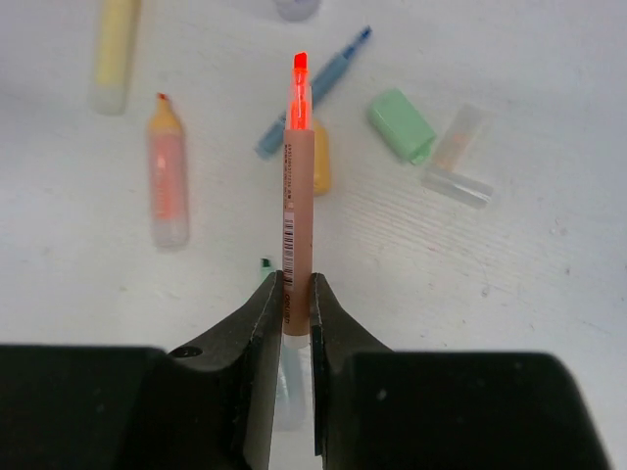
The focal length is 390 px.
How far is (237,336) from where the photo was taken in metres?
0.09

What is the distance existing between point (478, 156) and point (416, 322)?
10.7 centimetres

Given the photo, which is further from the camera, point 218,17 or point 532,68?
point 218,17

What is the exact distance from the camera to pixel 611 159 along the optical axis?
21.9cm

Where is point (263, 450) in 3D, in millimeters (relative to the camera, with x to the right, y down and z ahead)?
(-12, 48, 87)

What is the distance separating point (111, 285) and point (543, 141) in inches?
11.54

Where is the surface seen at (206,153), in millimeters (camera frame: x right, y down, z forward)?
(-73, -59, 259)

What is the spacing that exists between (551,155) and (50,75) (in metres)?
0.35

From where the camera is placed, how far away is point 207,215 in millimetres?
256

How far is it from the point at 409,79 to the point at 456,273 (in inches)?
4.89

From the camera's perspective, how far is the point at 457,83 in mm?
236

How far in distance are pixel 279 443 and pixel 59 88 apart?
29.5 centimetres

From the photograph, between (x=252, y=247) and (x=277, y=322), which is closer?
(x=277, y=322)

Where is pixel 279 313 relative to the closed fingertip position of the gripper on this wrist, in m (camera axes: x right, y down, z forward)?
(-0.004, 0.006, -0.032)

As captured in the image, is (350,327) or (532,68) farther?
(532,68)

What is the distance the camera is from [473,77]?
23.4 cm

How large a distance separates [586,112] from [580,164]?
0.03 m

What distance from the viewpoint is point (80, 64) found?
0.28 m

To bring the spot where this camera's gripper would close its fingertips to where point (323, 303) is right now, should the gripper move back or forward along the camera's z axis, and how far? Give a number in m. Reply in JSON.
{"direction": "back", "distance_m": 0.039}

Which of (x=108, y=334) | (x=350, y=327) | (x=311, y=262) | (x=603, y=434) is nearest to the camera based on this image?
(x=350, y=327)

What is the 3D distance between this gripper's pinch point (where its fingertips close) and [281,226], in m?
0.10

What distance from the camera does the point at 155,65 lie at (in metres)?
0.27

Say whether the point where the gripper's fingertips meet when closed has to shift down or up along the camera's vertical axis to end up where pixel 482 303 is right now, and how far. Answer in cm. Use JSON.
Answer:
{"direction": "down", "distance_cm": 2.0}

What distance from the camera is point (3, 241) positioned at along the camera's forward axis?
0.28 meters

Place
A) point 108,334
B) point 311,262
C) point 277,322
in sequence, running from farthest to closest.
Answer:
1. point 108,334
2. point 311,262
3. point 277,322

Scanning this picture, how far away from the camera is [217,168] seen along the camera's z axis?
25.7 cm

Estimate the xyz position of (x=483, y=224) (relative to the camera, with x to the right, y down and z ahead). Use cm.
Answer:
(10.1, -1.0, 22.8)
